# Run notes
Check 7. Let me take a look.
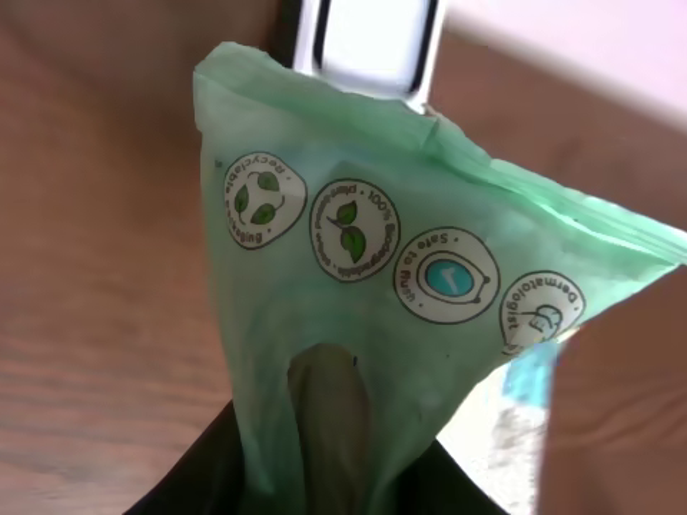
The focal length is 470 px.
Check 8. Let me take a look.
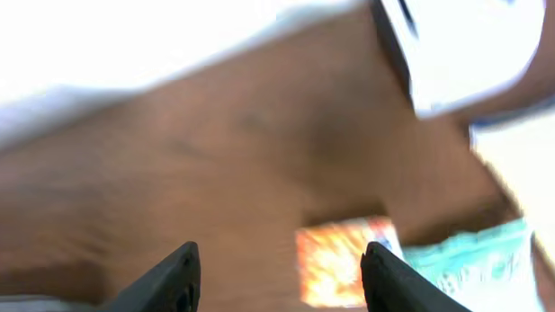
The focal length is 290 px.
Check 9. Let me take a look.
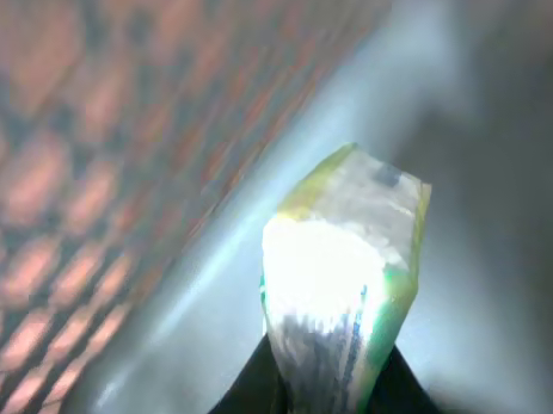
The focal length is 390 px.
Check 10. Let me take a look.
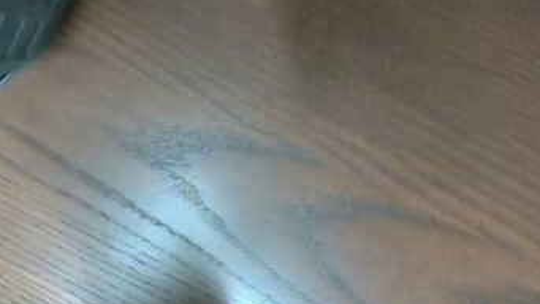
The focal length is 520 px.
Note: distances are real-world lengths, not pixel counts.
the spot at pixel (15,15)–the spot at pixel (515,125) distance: 26.8 cm
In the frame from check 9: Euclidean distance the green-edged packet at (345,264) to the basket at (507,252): 17.4 cm
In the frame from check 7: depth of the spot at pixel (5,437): 22.1 cm
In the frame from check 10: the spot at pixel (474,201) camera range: 30.8 cm
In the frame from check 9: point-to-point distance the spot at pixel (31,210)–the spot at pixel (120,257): 5.6 cm
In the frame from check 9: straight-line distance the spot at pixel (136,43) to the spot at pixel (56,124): 3.6 cm
